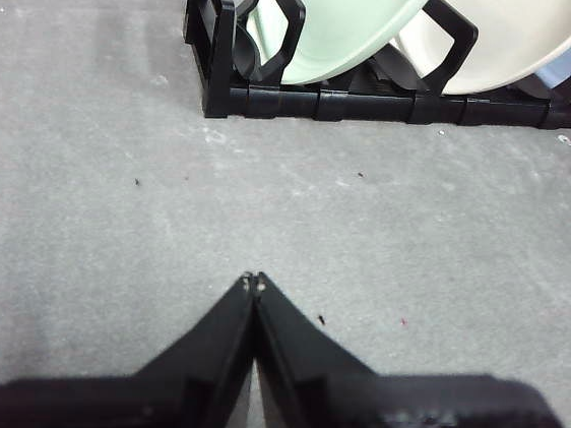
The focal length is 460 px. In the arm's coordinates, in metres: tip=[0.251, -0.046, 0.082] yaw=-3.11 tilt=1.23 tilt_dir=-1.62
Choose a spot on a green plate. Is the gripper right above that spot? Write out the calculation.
Green plate: at (354, 7)
Spot straight below the gripper: (213, 410)
Offset right in the picture: about 0.070 m
Offset up in the picture: about 0.241 m
Picture right, in the arm's axes = (cos(yaw), sin(yaw)) = (cos(-3.11), sin(-3.11)) = (-1.000, -0.032)
Picture up, in the arm's axes = (-sin(yaw), cos(yaw)) = (0.032, -1.000)
Move = offset right * picture right + offset up * picture up = 0.070 * (-1.000, -0.032) + 0.241 * (0.032, -1.000) = (-0.062, -0.243) m
Target = tip + move = (0.251, -0.046) + (-0.062, -0.243) = (0.189, -0.289) m
Length of the move = sqrt((-0.062)^2 + (-0.243)^2) = 0.251 m
Lined up (within 0.02 m)? 0.251 >= 0.02, so no
